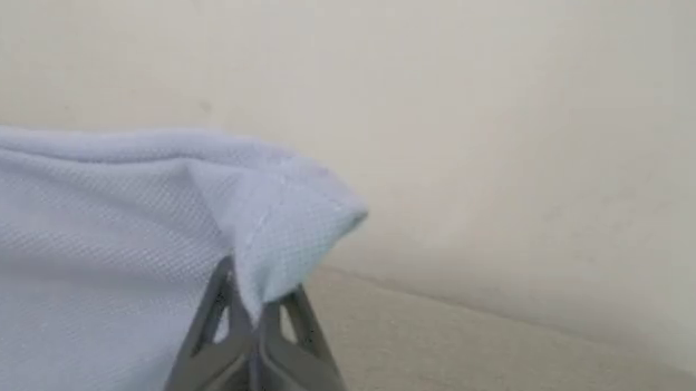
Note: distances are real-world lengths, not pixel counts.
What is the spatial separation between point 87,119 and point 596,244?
0.440m

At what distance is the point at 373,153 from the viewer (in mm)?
439

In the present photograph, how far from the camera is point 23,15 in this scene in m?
0.389

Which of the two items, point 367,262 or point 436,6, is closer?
point 436,6

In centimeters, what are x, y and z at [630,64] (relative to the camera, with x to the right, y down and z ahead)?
(16.6, -7.8, 35.5)

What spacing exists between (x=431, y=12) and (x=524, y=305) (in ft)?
1.017

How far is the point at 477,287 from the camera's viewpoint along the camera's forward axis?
1.760ft

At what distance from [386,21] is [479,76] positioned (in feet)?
0.233

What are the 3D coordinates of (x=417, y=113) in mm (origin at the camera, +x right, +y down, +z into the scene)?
(48, -59, 404)

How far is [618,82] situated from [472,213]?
148 millimetres

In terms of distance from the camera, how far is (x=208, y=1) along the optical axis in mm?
362

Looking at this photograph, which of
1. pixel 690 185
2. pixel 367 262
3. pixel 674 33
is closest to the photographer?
pixel 674 33

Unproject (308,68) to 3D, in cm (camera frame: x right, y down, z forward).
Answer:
(-2.9, -9.0, 38.9)

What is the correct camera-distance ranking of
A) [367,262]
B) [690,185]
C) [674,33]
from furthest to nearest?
[367,262] > [690,185] > [674,33]

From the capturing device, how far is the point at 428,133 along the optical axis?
0.416 meters

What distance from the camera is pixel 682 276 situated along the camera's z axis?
1.581ft

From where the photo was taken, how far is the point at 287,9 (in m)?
0.358

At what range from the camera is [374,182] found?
46.0cm

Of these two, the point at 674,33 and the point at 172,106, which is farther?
the point at 172,106

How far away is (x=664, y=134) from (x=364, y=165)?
0.659 ft

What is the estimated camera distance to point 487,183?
0.444m

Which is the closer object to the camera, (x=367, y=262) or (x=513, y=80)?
(x=513, y=80)

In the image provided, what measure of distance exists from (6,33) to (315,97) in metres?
0.256
